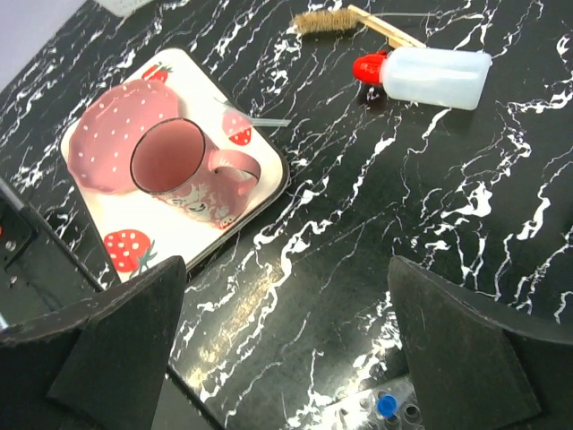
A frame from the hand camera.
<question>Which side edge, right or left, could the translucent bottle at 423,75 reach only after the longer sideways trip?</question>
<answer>left</answer>
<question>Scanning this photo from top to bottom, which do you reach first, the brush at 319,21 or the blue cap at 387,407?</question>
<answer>the brush</answer>
